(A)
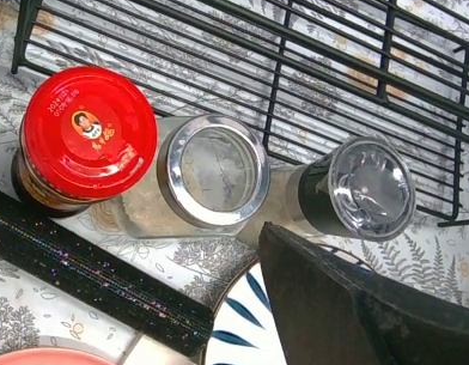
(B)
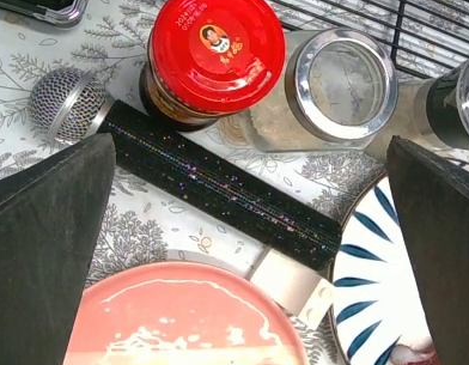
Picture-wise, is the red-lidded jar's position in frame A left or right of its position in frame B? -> Left
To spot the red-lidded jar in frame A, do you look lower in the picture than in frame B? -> Yes
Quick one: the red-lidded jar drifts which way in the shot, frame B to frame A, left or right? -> Left
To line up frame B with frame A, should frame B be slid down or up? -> Down
